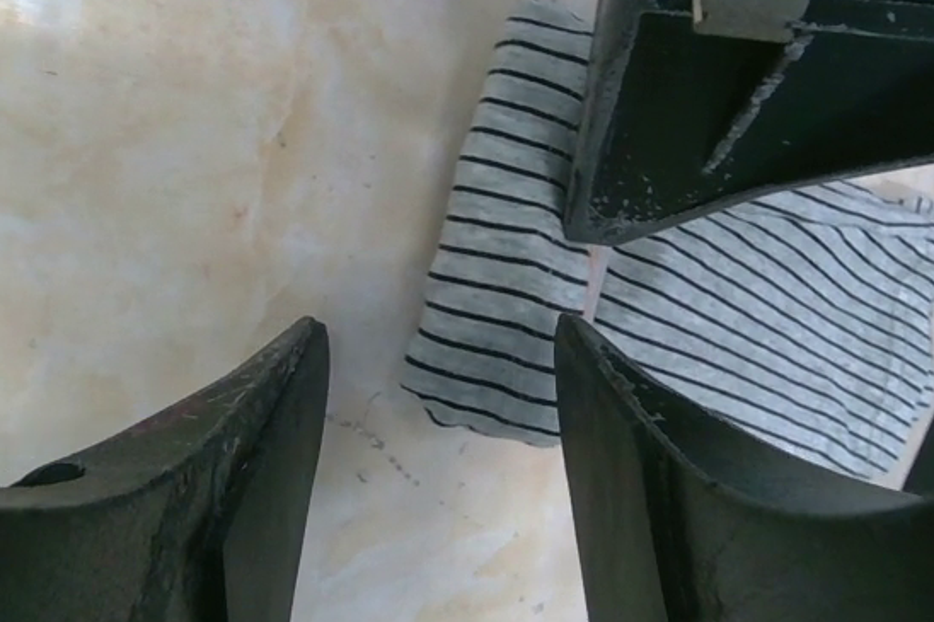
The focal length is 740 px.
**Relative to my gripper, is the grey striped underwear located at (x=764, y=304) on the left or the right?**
right

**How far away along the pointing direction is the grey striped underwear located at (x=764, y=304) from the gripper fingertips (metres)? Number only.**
0.037

